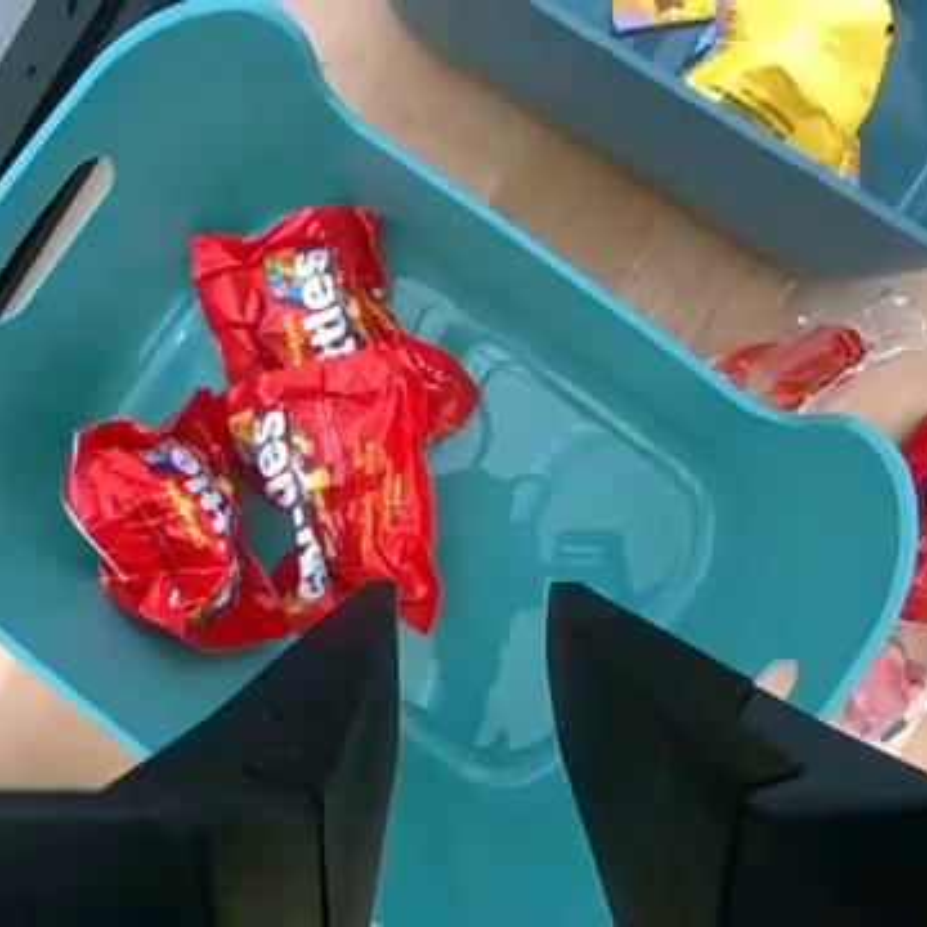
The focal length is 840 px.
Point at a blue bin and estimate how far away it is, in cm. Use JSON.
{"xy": [627, 480], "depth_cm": 24.4}
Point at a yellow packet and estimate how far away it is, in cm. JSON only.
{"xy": [794, 68], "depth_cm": 21.5}
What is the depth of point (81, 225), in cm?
20.4
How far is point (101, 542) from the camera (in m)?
0.20
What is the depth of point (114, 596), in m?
0.21
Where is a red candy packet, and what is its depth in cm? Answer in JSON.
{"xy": [153, 500], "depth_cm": 20.5}
